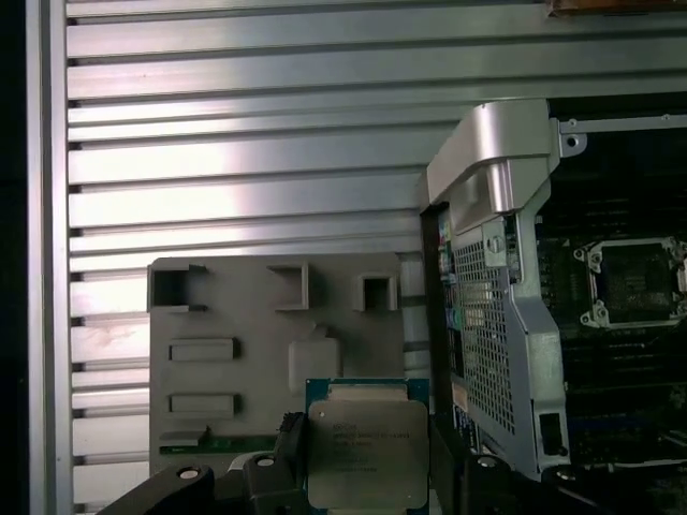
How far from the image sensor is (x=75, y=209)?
1.246ft

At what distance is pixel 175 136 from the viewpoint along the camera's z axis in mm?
385

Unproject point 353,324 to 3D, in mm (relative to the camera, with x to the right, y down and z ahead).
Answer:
(10, 53, 369)

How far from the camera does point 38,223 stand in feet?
1.236

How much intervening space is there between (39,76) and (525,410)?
1.569 feet

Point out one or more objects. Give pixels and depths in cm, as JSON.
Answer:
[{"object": "cpu", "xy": [367, 451], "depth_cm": 15.0}]

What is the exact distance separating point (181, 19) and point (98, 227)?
8.20 inches

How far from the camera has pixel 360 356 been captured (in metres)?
0.368

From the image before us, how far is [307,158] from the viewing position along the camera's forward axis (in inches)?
15.16

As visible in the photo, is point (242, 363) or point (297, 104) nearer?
point (242, 363)

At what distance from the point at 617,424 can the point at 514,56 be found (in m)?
0.334

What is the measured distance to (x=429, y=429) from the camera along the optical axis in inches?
5.93

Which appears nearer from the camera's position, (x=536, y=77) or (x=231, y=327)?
(x=231, y=327)

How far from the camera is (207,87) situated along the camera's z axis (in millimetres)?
389

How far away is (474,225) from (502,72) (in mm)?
204

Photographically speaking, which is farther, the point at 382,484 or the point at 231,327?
the point at 231,327

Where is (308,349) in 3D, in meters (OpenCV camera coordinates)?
(-0.018, 0.046, 0.230)

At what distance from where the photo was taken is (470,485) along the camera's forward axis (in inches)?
3.98
